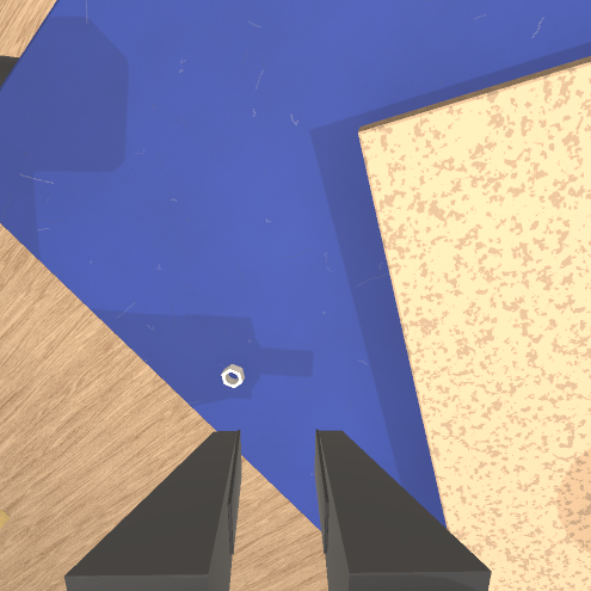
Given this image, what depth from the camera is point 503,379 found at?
16.9 cm

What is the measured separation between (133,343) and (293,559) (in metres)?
1.448

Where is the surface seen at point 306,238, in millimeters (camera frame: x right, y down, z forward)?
(4, -24, 199)

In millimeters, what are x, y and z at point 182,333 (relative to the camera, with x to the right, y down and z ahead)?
(-56, 19, 227)

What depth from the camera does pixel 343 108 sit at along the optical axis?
178 mm

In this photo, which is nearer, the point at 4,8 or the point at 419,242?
the point at 419,242

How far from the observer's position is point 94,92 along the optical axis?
189 mm

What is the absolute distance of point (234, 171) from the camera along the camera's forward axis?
0.633 feet

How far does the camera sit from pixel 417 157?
14.5 centimetres

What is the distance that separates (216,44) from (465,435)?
0.577ft

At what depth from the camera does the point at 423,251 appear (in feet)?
0.510

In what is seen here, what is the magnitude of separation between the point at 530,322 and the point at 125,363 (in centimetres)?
122.5

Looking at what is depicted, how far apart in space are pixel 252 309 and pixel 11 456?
5.271 ft

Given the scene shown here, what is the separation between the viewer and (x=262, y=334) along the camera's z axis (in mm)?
220

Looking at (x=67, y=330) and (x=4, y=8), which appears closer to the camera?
(x=4, y=8)

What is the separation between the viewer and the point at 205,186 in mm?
197
